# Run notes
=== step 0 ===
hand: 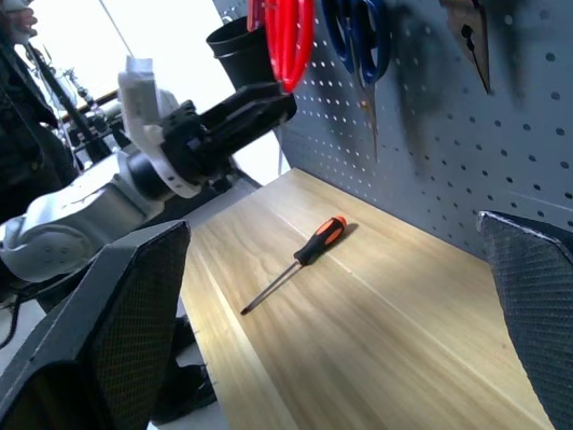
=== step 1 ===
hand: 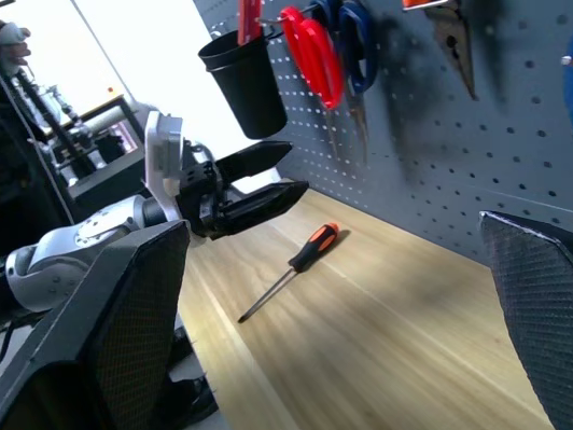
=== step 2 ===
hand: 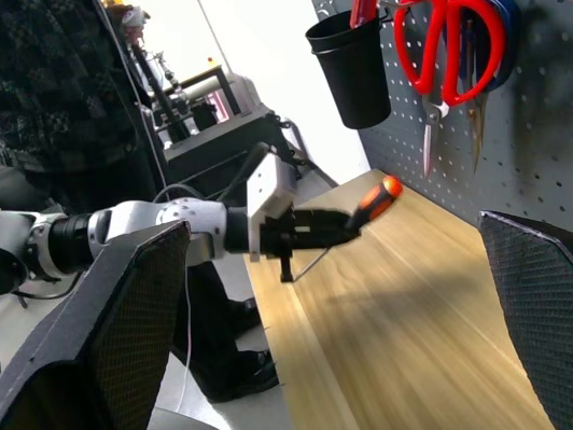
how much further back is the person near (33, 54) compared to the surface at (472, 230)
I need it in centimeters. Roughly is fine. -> 33 cm
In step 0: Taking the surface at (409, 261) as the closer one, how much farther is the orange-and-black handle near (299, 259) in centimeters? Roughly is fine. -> 8 cm
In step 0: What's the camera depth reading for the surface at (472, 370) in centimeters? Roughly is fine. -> 33 cm
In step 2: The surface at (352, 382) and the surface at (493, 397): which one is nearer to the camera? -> The surface at (493, 397)
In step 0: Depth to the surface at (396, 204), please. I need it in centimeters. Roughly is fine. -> 53 cm
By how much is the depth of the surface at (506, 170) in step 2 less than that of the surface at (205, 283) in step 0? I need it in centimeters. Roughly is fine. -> 23 cm
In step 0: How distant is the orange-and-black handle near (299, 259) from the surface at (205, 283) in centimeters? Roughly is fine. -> 16 cm
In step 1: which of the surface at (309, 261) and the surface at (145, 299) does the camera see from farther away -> The surface at (309, 261)
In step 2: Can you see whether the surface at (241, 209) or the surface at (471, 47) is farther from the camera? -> The surface at (241, 209)
